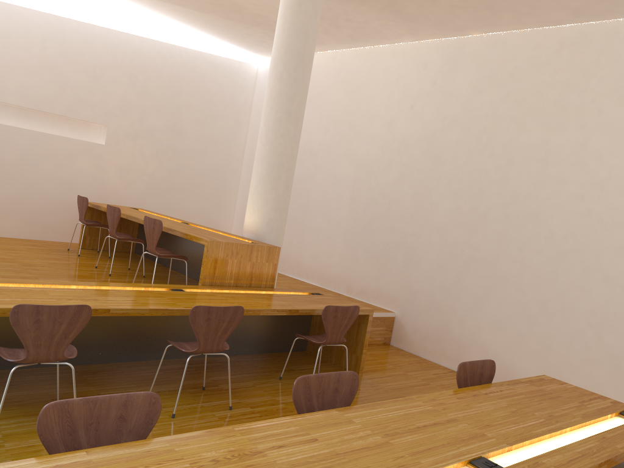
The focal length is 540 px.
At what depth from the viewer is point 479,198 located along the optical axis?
5471 mm

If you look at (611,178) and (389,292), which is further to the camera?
(389,292)

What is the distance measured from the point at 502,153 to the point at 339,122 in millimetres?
2471

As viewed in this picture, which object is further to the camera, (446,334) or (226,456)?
(446,334)

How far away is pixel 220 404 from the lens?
3.59 metres

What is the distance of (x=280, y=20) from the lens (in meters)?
5.36

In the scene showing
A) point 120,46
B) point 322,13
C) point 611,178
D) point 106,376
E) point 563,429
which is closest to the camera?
point 563,429

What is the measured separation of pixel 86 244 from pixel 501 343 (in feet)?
16.7

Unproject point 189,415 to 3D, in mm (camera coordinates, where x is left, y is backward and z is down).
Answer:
(759, -3340, 1124)

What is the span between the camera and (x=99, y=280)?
5.11 metres

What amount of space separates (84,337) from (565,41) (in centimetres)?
480

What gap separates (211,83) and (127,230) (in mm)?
2654

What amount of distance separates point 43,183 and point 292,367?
4.39 meters

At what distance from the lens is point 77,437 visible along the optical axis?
1.67 meters

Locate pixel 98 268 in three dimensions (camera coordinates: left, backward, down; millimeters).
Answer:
(2266, -5734, 365)

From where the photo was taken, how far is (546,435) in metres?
2.33

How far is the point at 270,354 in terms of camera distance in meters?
4.94

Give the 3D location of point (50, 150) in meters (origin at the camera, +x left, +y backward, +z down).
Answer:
(3.36, -6.96, -1.08)

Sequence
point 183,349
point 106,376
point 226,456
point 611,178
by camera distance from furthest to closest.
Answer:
1. point 611,178
2. point 106,376
3. point 183,349
4. point 226,456

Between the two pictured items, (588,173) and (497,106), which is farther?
(497,106)

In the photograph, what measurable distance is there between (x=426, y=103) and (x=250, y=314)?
3.47 metres

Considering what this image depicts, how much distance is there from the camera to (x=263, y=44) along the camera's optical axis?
7803mm

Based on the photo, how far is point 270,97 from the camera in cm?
537
